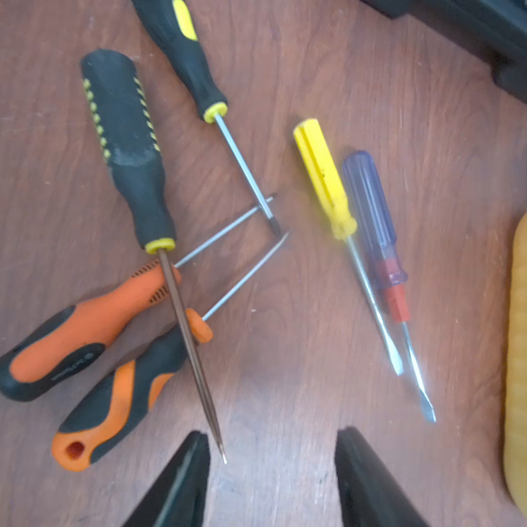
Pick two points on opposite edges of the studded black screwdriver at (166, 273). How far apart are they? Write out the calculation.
Actual size ≈ 17.6 cm
Edge pixels: (101, 49), (215, 439)
Size in the image = sqrt((215 - 101)^2 + (439 - 49)^2) = 406 px
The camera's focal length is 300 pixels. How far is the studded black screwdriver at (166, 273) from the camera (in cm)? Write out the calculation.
Distance = focal length * actual size / size in the image = 300 * 17.6 / 406 = 13.0 cm
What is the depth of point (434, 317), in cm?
20.5
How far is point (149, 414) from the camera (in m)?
0.151
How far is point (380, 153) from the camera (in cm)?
20.5
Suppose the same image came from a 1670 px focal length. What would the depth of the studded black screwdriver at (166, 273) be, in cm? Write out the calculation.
Distance = focal length * actual size / size in the image = 1670 * 17.6 / 406 = 72.4 cm
